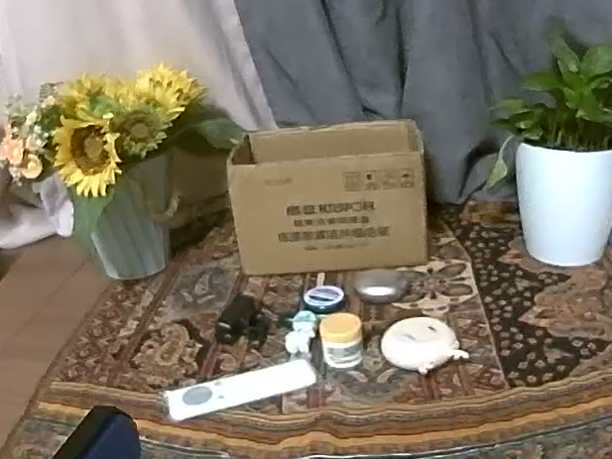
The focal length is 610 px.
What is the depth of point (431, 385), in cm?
54.3
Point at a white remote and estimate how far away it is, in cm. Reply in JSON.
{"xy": [254, 389], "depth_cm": 54.0}
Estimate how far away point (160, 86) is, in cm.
72.2
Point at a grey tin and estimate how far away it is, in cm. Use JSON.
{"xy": [381, 286], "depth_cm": 68.0}
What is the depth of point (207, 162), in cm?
87.9
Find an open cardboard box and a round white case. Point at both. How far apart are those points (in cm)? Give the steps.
Open cardboard box: at (331, 200), depth ~ 71.2 cm
Round white case: at (418, 344), depth ~ 54.8 cm
Difference across the image ~ 16.6 cm
Depth difference = 71.2 - 54.8 = 16.4 cm
Straight-line distance = sqrt(difference across the image**2 + depth difference**2) = sqrt(16.6**2 + 16.4**2) = 23.3 cm
